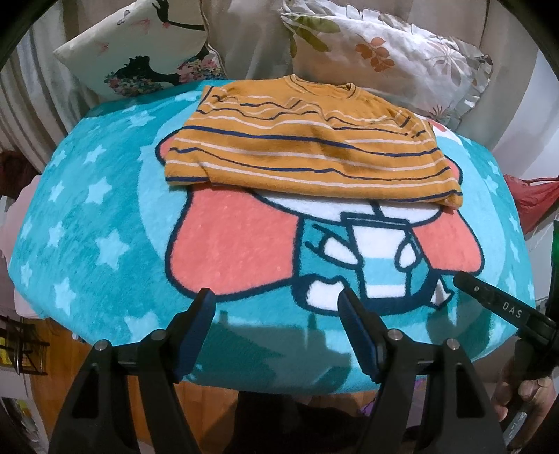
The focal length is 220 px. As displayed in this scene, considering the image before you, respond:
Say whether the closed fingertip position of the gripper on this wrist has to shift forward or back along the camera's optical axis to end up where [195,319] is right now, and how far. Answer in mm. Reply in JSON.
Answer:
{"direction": "back", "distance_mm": 47}

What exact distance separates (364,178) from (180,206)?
0.740 ft

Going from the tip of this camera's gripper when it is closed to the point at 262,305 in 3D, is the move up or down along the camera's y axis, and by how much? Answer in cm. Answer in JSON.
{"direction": "down", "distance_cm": 3.2}

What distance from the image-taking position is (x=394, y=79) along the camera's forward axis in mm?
307

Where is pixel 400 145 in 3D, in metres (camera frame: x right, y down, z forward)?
(0.176, -0.127, 0.252)

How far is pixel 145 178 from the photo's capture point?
25.1cm

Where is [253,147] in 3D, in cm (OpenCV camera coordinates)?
(-2.8, -10.2, 24.0)

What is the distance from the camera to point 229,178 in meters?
0.226

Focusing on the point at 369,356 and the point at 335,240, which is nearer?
the point at 369,356

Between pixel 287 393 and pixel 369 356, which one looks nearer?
pixel 369 356

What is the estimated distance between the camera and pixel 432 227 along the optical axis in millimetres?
240

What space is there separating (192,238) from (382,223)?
0.218 meters

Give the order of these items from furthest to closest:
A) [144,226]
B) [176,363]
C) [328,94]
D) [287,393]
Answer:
[328,94] → [144,226] → [287,393] → [176,363]

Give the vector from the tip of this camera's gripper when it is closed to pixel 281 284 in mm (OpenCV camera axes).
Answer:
(4, 14, 71)

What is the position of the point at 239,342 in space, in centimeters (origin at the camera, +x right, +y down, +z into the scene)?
(-3.4, 9.9, 17.5)

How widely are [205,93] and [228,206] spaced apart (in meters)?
0.253

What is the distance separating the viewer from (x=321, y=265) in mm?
212

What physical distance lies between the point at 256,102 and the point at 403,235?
273mm

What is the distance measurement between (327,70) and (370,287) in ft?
1.346

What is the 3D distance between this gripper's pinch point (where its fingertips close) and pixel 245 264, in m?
0.084

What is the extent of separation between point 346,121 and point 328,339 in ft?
0.928

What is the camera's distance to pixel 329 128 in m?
0.226

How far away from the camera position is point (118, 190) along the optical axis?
24.2 centimetres

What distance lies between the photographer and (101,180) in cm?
25.0

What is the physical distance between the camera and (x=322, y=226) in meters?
0.231

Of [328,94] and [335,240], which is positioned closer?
[335,240]

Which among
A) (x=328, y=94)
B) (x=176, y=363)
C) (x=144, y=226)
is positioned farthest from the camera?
(x=328, y=94)
